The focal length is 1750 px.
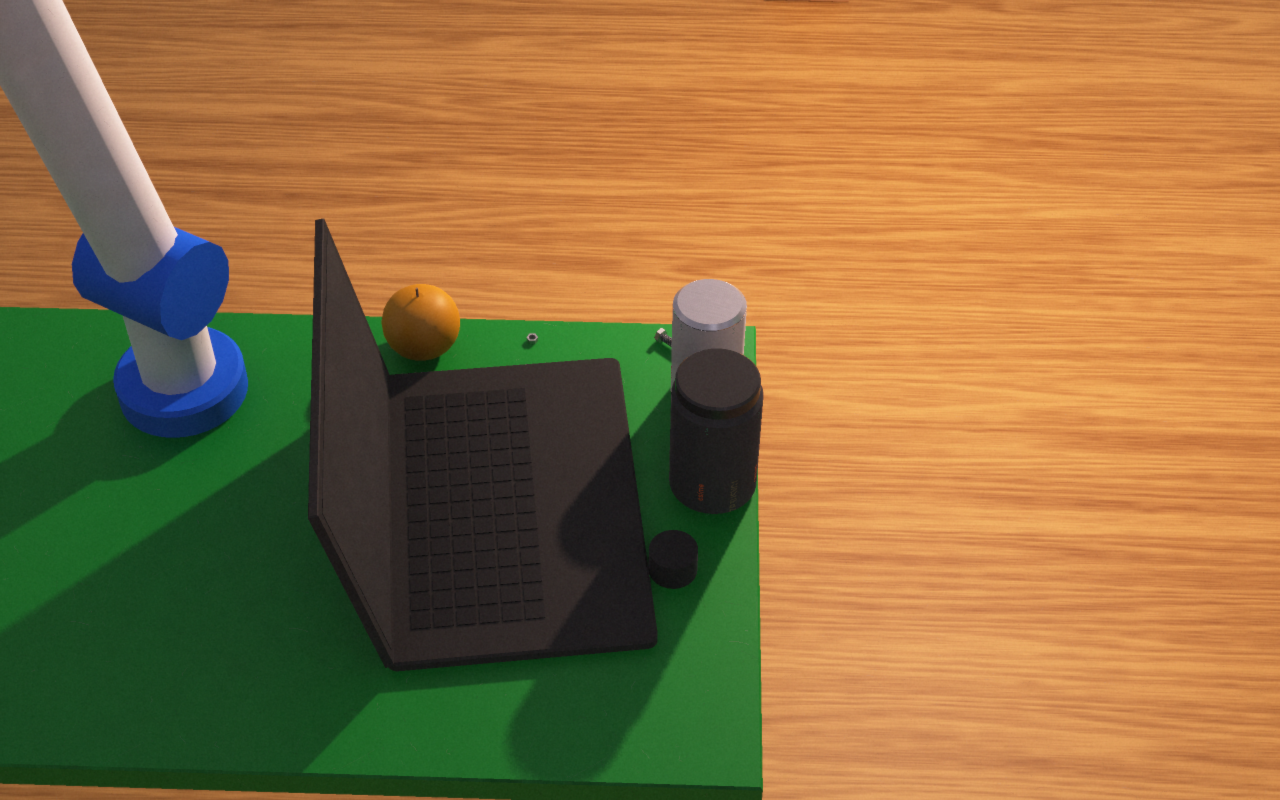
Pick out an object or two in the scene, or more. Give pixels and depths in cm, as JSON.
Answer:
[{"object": "laptop", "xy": [473, 498], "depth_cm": 154.6}, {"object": "jar", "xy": [715, 430], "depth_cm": 146.2}]

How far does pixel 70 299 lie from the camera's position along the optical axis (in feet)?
9.271

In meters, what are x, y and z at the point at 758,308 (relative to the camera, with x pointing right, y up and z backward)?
(0.190, 0.147, -2.816)

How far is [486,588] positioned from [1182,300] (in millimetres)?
1716

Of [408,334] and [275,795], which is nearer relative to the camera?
[408,334]

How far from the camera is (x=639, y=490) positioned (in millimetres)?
1569

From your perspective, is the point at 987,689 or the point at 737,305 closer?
the point at 737,305

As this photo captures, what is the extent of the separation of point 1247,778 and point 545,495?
1.171 m

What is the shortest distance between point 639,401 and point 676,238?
131.6cm

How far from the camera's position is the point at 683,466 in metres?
1.514

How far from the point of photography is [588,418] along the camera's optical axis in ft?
5.288

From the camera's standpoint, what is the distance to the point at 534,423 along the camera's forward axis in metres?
1.607

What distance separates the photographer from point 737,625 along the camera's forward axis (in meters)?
1.470

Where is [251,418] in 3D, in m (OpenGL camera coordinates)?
(-0.361, -0.017, -1.627)

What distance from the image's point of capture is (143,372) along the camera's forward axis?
1.591m

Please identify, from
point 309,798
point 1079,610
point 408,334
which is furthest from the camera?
point 1079,610

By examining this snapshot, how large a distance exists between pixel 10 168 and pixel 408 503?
5.963ft

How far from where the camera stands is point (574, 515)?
60.40 inches
